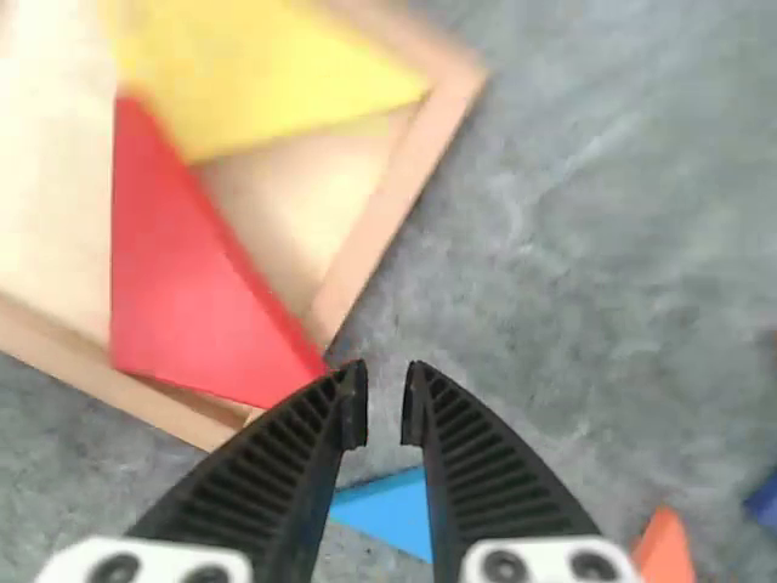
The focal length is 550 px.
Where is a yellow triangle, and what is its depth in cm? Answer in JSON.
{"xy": [233, 73], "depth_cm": 13.1}
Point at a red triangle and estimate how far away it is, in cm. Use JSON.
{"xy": [198, 322], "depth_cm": 13.8}
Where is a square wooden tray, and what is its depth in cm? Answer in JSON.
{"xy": [317, 203], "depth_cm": 14.4}
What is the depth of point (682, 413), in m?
0.163
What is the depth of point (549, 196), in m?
0.147
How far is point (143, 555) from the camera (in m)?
0.070
